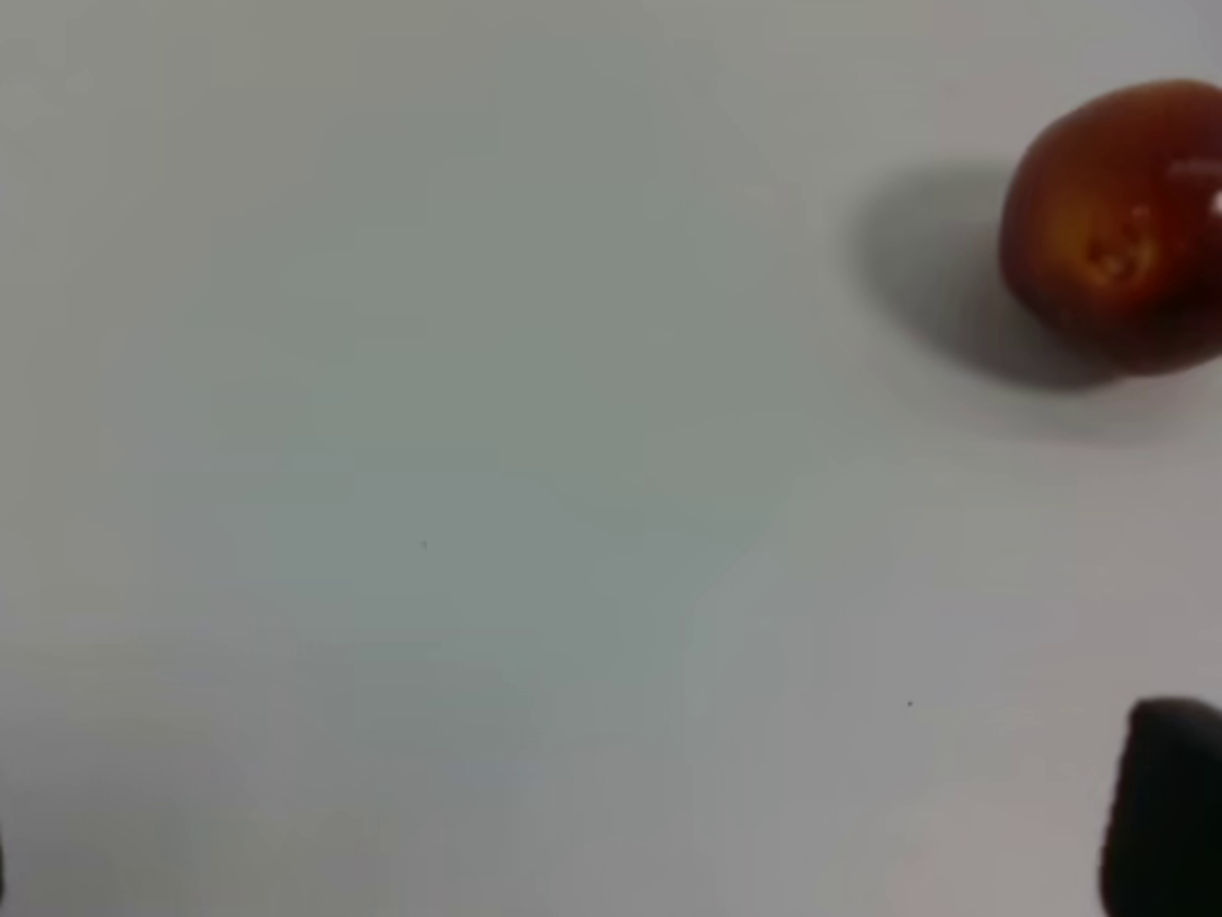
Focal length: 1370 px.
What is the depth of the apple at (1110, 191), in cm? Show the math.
Physical size ~ 7.2 cm
Edges: (1110, 93), (1110, 367)
Apparent size = 367 - 93 = 274 px
Depth = focal length * physical size / apparent size = 1370 * 7.2 / 274 = 36.0 cm
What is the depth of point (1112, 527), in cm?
37.4
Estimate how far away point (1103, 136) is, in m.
0.36
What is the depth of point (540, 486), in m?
0.38
